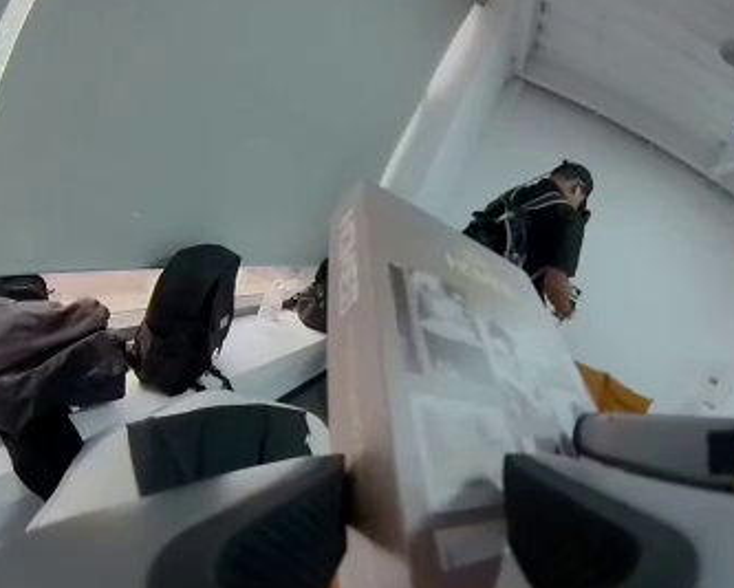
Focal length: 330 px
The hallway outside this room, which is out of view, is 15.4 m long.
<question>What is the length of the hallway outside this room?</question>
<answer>The hallway outside this room is 15.4 m long.</answer>
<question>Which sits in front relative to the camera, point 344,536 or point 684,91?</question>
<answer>point 344,536</answer>
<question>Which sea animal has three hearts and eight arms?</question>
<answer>An octopus</answer>
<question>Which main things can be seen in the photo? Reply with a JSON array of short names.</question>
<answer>["book", "gripper jaws", "person", "black backpack", "jacket", "window blind"]</answer>
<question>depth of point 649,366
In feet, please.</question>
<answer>7.4</answer>
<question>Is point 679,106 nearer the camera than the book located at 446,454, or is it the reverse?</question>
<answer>book located at 446,454</answer>
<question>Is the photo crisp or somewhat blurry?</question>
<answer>Somewhat blurry</answer>
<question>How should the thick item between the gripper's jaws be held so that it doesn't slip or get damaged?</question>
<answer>Firmly but gently, keeping it closed</answer>
